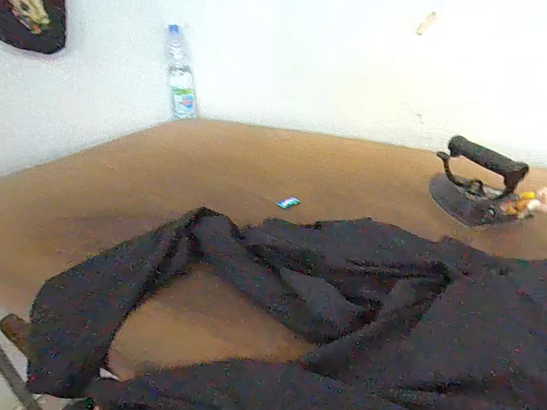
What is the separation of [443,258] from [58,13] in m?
1.190

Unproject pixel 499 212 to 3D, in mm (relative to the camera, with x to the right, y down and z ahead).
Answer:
(370, 12, 516)

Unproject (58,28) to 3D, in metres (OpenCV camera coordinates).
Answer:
(-0.631, -0.518, 0.927)

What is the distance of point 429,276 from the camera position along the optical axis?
430mm

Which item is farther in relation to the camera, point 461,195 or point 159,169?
point 159,169

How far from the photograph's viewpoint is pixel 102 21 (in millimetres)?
955

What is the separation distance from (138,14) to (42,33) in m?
0.297

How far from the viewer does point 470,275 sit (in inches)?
16.73

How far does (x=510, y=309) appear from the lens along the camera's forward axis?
38.8cm

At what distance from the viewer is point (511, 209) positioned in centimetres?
50.6

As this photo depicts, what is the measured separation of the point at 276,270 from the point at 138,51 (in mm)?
1033

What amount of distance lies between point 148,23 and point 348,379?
1196 millimetres

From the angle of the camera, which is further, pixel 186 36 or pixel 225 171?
pixel 186 36

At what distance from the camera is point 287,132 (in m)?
1.010

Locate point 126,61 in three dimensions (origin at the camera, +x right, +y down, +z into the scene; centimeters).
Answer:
(-50.5, -49.5, 108.4)

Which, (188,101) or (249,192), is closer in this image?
(249,192)

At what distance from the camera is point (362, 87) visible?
3.695 ft

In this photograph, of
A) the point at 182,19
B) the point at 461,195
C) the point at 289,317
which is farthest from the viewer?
the point at 182,19

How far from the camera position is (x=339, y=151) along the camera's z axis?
0.891 meters

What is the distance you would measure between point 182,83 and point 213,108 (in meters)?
0.151

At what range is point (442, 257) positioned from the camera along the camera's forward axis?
1.463 feet

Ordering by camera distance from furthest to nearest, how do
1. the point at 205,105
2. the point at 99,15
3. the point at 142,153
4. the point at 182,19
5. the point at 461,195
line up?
the point at 205,105, the point at 182,19, the point at 99,15, the point at 142,153, the point at 461,195

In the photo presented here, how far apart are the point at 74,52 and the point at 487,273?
112.1cm
